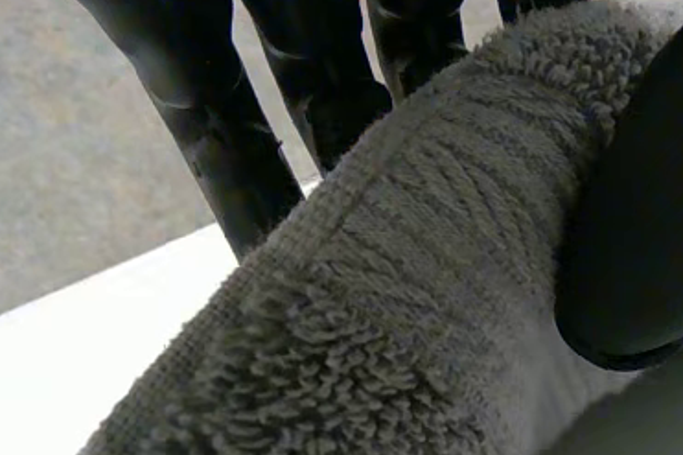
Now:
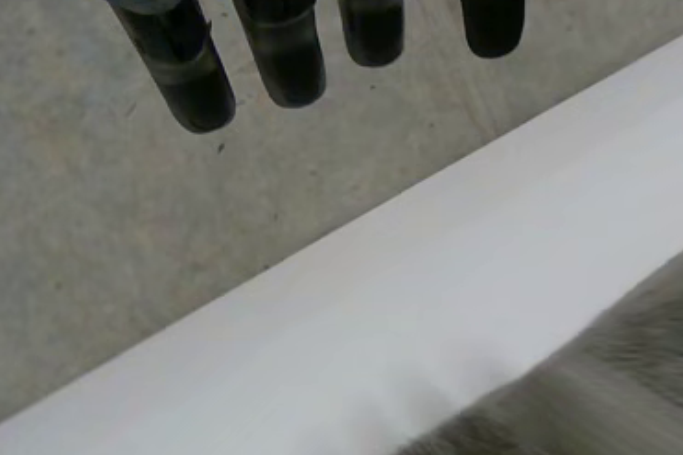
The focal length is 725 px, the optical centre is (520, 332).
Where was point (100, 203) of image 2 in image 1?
[81, 153]
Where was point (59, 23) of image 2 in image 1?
[62, 6]
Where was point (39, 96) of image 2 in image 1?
[40, 62]
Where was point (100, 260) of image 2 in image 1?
[77, 199]
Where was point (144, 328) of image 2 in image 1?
[108, 259]
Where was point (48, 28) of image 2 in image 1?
[52, 9]
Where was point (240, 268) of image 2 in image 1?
[193, 218]
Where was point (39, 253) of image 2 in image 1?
[28, 188]
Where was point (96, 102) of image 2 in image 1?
[86, 71]
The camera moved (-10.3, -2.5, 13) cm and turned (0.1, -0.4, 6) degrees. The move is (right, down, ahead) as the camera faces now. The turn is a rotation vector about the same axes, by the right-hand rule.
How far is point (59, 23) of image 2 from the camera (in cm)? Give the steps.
Match in image 1: (62, 6)
Lens distortion: small
Corrected for the turn = (62, 6) rotated by (-0.1, 0.4, -6) degrees = (38, 58)
Parallax in y = 58 - 23 = 35 px
Pixels from centre = 58 - 332 = -274 px
Depth = (focal length * move down - pixels from centre * move ahead) / parallax = (725 * (-2.5) - (-274) * 13) / 35 = (-1812.5 - (-3562)) / 35 = 1749.5 / 35 = 50.0 cm
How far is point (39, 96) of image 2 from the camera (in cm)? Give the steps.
Match in image 1: (40, 62)
Lens distortion: too large to triangulate
Depth by eye ≈ 50.5 cm
